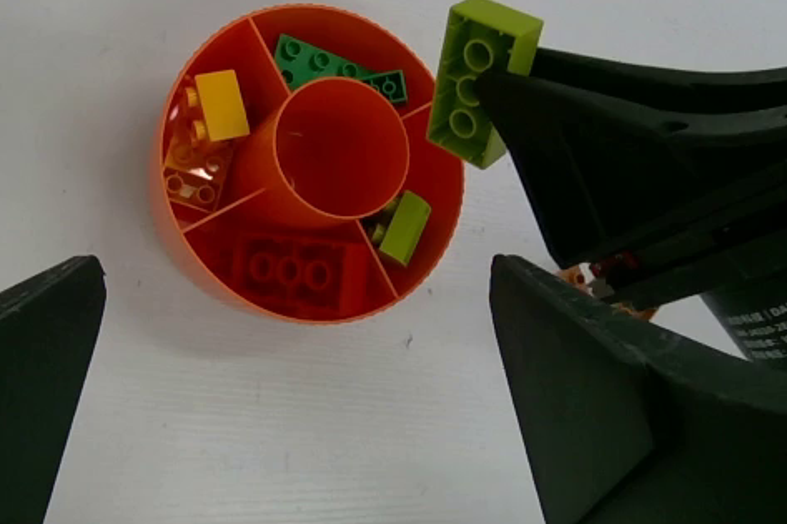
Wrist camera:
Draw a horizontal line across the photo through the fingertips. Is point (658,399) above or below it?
Point (658,399) appears below the fingertips in the photo.

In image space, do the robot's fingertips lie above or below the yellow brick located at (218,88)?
The robot's fingertips appear below the yellow brick located at (218,88) in the picture.

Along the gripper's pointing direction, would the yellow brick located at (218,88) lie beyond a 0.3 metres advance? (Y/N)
N.

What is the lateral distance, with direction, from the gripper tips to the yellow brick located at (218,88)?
I'd say 38 millimetres to the left.

